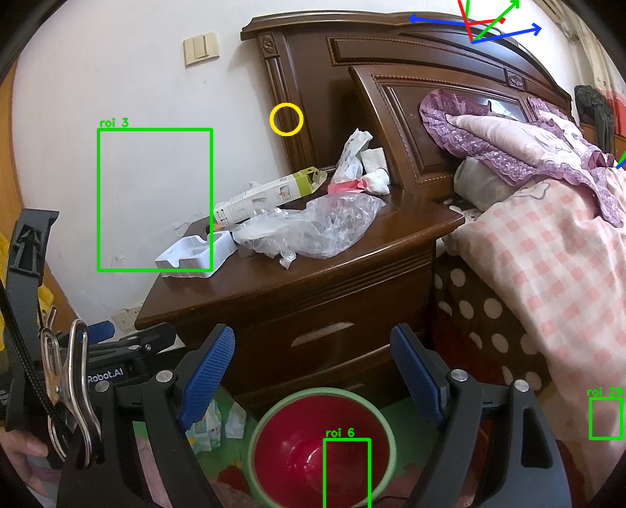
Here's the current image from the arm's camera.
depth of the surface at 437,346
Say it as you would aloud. Thirty-nine centimetres.
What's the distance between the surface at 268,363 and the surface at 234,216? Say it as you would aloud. Twenty-seven centimetres.
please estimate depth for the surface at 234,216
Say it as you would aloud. Forty-three centimetres.
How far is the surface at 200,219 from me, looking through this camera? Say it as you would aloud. Fifty-seven centimetres.
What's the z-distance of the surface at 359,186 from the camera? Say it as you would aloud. Thirty-six centimetres.
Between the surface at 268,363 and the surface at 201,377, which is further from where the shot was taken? The surface at 268,363.
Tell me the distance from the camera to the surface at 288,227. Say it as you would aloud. Twenty-six centimetres.
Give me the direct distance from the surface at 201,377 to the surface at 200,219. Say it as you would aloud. Fifty-seven centimetres.
